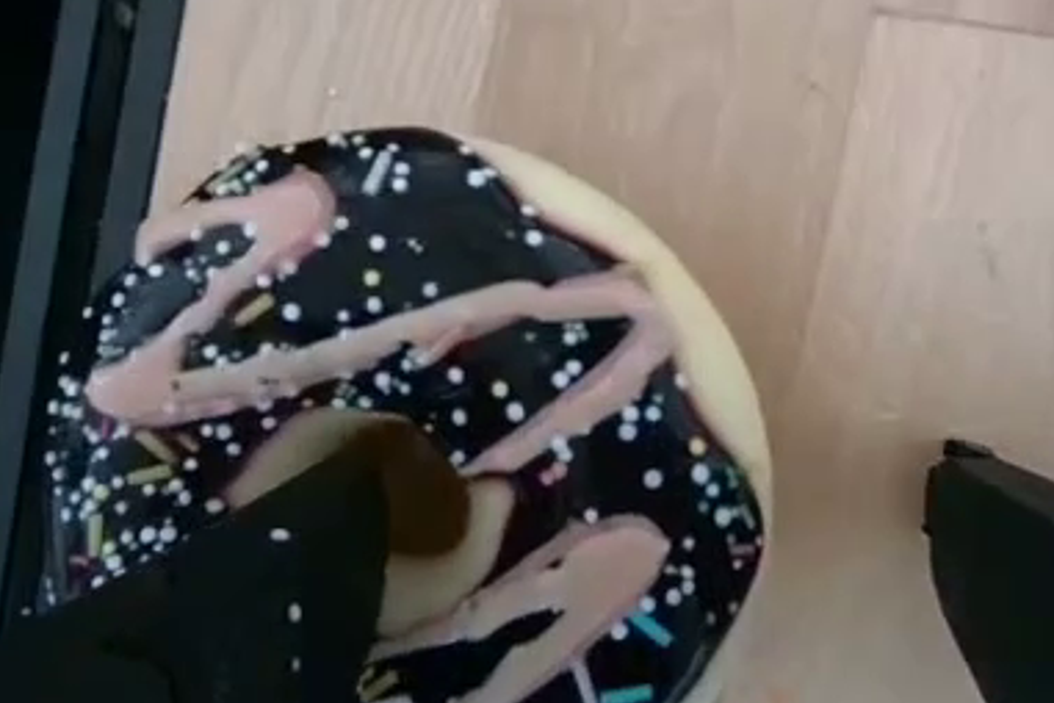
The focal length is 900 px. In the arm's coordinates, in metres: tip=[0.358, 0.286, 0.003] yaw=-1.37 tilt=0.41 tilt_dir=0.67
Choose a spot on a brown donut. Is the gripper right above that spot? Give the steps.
Brown donut: pixel (510, 419)
Spot straight below the gripper: (657, 471)
Error right in the picture ~ -0.013 m
Error up in the picture ~ 0.009 m
Picture right, in the arm's axes = (cos(yaw), sin(yaw)) = (cos(-1.37), sin(-1.37)) = (0.199, -0.980)
Picture up, in the arm's axes = (-sin(yaw), cos(yaw)) = (0.980, 0.199)
Move = error right * picture right + error up * picture up = -0.013 * (0.199, -0.980) + 0.009 * (0.980, 0.199) = (0.006, 0.015) m
Goal = tip + move = (0.358, 0.286) + (0.006, 0.015) = (0.364, 0.301) m
Distance to move = sqrt(0.006**2 + 0.015**2) = 0.016 m
Lined up (within 0.02 m)? 0.016 < 0.02, so yes
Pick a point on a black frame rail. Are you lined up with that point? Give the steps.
Black frame rail: pixel (56, 294)
Spot straight below the gripper: (657, 471)
Error right in the picture ~ -0.088 m
Error up in the picture ~ 0.022 m
Picture right, in the arm's axes = (cos(yaw), sin(yaw)) = (cos(-1.37), sin(-1.37)) = (0.199, -0.980)
Picture up, in the arm's axes = (-sin(yaw), cos(yaw)) = (0.980, 0.199)
Move = error right * picture right + error up * picture up = -0.088 * (0.199, -0.980) + 0.022 * (0.980, 0.199) = (0.004, 0.091) m
Goal = tip + move = (0.358, 0.286) + (0.004, 0.091) = (0.362, 0.377) m
Distance to move = sqrt(0.004**2 + 0.091**2) = 0.091 m
Lined up (within 0.02 m)? 0.091 >= 0.02, so no
